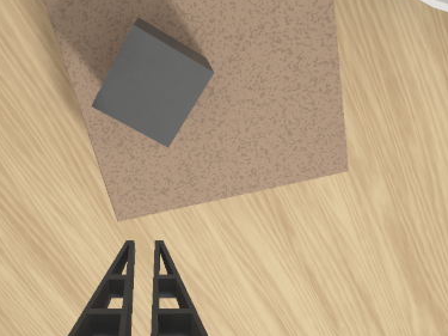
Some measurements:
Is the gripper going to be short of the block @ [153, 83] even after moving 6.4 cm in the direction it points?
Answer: No.
